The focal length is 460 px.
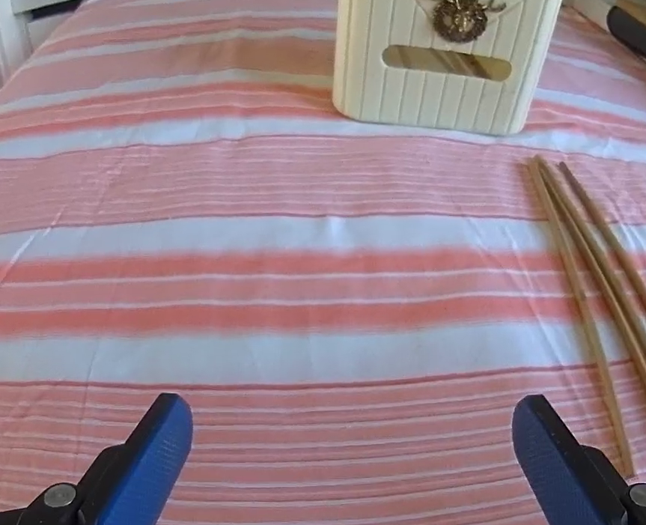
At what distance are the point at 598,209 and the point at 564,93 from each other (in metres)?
0.189

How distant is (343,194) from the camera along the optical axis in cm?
28.5

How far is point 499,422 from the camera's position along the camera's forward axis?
187 mm

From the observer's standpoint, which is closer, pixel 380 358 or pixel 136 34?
pixel 380 358

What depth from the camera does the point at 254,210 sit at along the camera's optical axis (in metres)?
0.272

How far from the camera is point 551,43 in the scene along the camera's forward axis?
519 mm

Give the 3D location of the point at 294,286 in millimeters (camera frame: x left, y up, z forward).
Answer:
(15, -12, 235)

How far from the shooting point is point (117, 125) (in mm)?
333

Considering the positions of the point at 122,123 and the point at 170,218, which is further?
the point at 122,123

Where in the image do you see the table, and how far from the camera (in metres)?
[203,230], 0.260 metres

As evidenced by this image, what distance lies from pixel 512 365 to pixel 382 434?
0.074 m

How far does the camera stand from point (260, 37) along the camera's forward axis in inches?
17.73

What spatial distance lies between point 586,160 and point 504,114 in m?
0.083

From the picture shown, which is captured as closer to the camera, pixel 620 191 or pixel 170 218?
pixel 170 218

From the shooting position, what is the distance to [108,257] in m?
0.243

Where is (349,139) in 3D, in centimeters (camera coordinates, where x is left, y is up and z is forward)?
(-1.9, 8.9, 32.5)

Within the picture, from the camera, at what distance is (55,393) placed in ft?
0.611

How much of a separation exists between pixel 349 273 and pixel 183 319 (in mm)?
88
